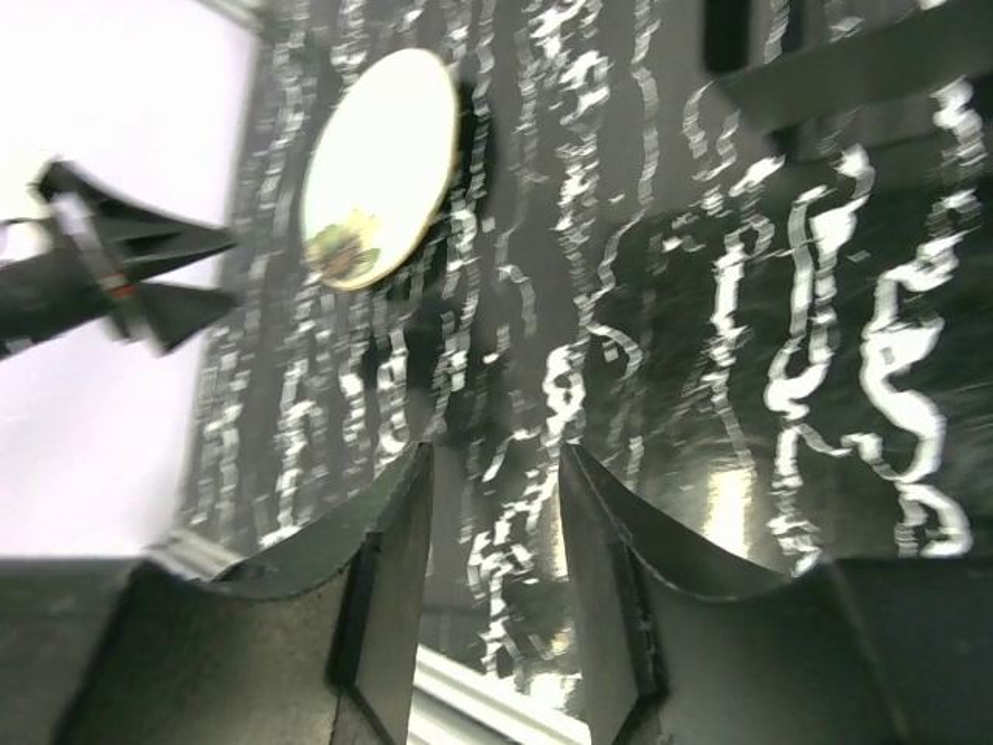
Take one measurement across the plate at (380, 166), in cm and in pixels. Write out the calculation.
Physical size ≈ 19.7 cm
Edge pixels: (326, 282), (433, 56)
Apparent size = √((433 − 326)² + (282 − 56)²) = 250 px
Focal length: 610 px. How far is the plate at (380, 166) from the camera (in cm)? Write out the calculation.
Distance from the camera = focal length × physical size ÷ apparent size = 610 × 19.7 ÷ 250 = 48.1 cm
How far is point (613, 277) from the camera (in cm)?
34.6
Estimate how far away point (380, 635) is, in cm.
8.3
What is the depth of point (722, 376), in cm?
29.5
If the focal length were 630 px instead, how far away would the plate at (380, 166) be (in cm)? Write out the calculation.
Distance from the camera = focal length × physical size ÷ apparent size = 630 × 19.7 ÷ 250 = 49.6 cm
